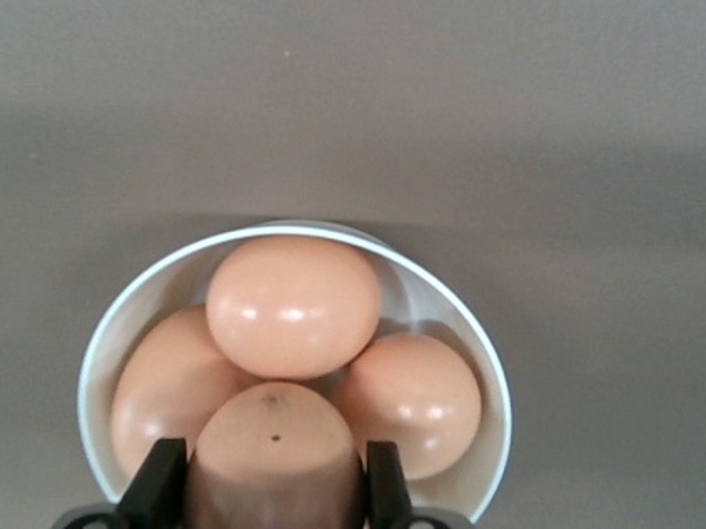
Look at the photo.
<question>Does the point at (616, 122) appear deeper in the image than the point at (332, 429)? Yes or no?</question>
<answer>yes</answer>
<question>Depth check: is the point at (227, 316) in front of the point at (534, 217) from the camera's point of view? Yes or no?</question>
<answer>yes</answer>
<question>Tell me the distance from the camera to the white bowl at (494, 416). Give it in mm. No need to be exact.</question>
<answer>186</answer>
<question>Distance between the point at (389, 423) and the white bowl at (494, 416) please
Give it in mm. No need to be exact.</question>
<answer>32</answer>
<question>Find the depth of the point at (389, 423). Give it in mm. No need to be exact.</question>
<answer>174</answer>
